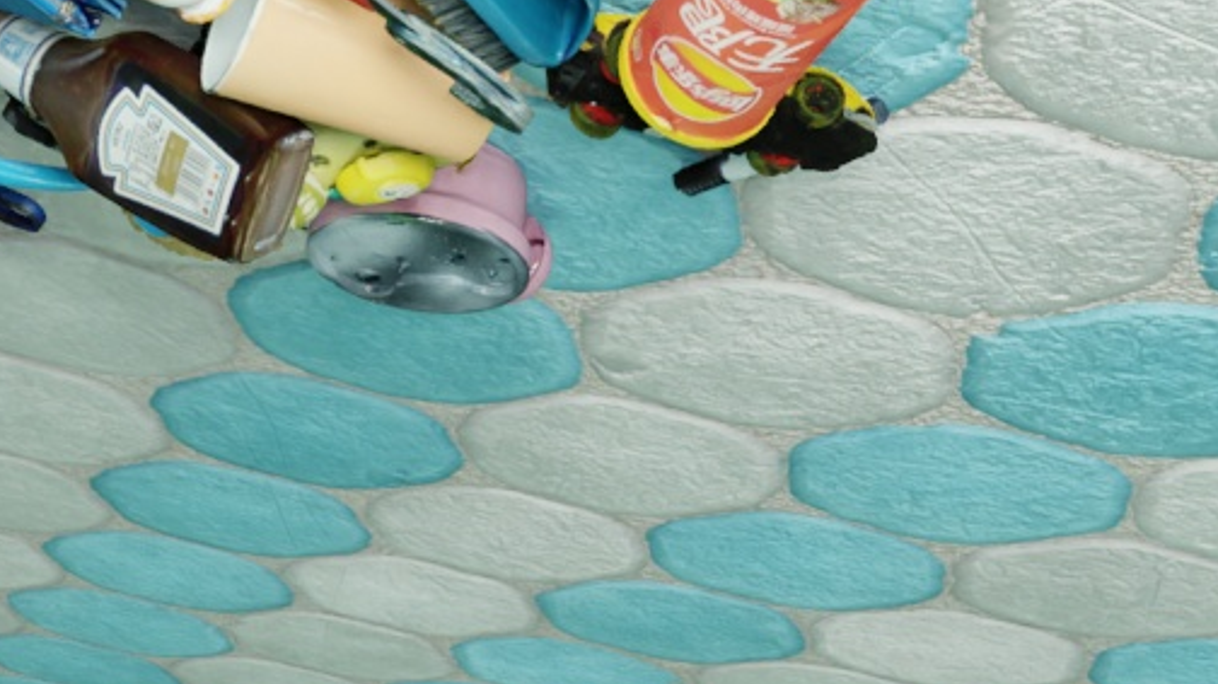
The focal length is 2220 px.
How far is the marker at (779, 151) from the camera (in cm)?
106.5
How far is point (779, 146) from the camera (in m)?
0.984
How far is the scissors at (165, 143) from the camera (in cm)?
112.5
